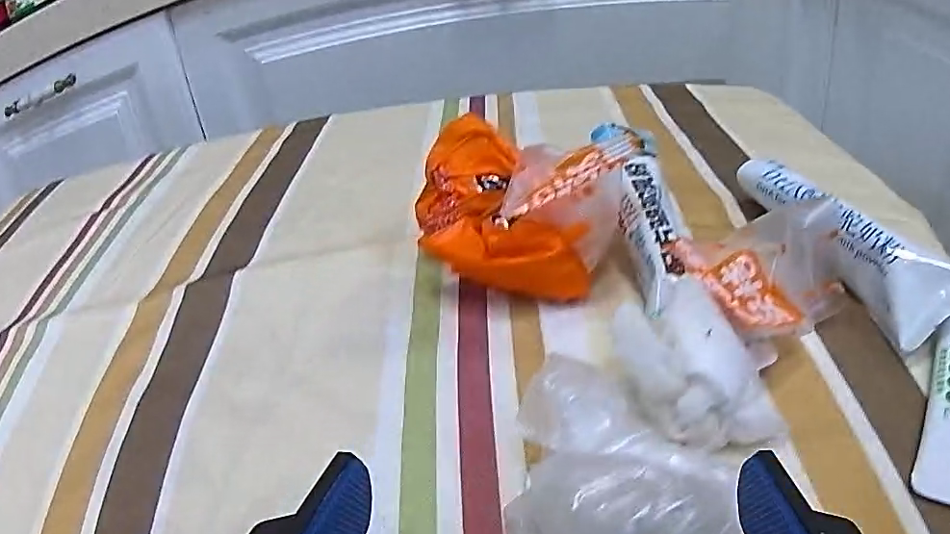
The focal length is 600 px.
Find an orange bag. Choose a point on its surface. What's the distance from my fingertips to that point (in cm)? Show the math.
Where the fingertips would meet: at (556, 464), depth: about 13.1 cm
Orange bag: at (514, 219), depth: about 21.9 cm
Forward = object depth - fingertip depth = 21.9 - 13.1 = 8.8 cm
Right of the fingertips: about -1.6 cm
Down from the fingertips: about -6.8 cm
Straight-line distance = sqrt(forward^2 + right^2 + down^2) = sqrt(8.8^2 + (-1.6)^2 + (-6.8)^2) = 11.2 cm
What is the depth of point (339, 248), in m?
0.29
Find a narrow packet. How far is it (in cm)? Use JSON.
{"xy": [910, 290], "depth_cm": 20.3}
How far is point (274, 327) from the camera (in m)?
0.24
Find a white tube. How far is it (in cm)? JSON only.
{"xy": [947, 450], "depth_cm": 16.6}
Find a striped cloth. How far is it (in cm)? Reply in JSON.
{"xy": [134, 371], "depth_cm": 22.3}
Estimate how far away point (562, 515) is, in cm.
13.4
